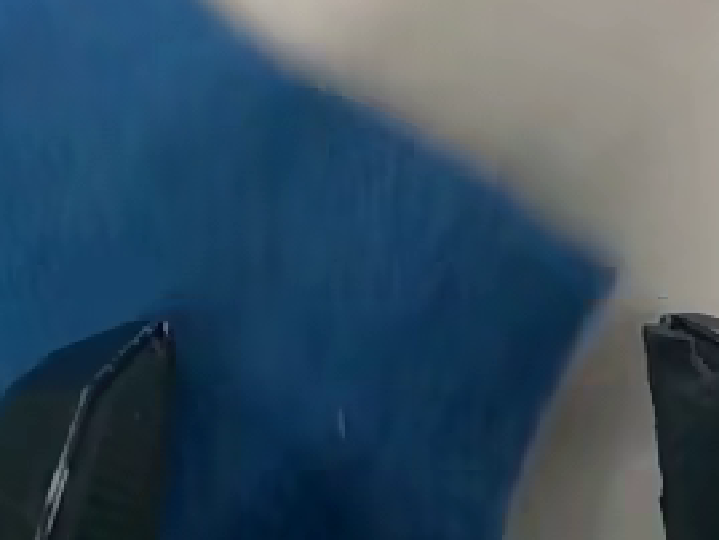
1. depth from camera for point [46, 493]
It's about 6.8 centimeters away.
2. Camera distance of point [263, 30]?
About 12.3 centimeters from the camera.
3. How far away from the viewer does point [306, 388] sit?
The depth is 10.1 centimeters.
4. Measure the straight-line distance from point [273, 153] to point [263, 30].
The distance is about 1.8 centimeters.
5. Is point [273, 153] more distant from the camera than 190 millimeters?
No
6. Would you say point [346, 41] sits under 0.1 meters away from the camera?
No
